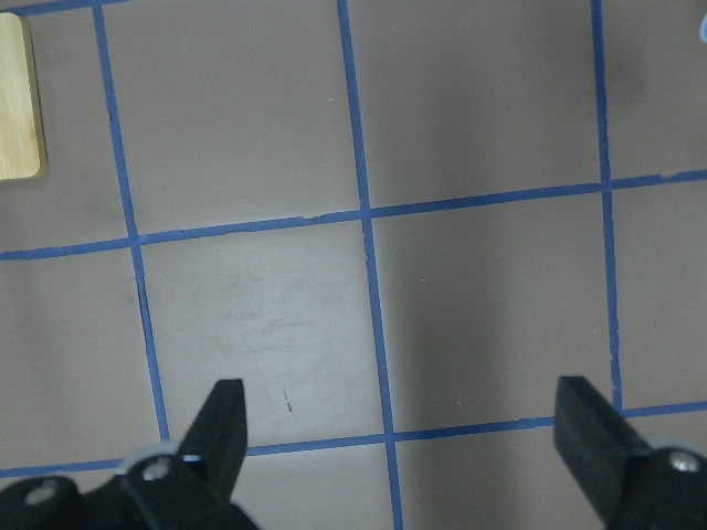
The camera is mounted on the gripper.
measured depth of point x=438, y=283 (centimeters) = 53.2
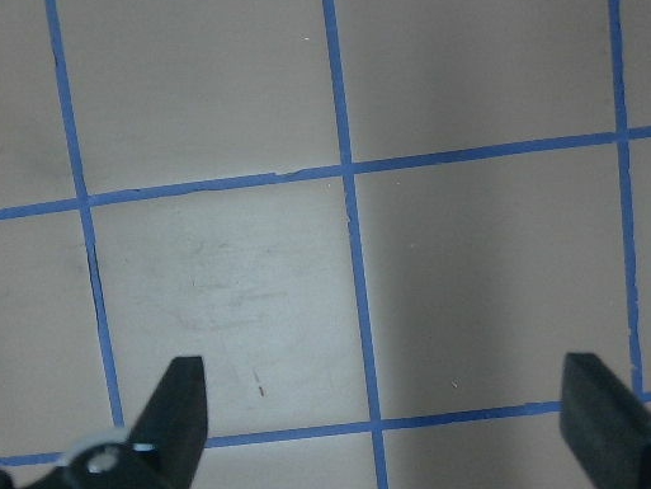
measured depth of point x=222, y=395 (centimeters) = 56.4
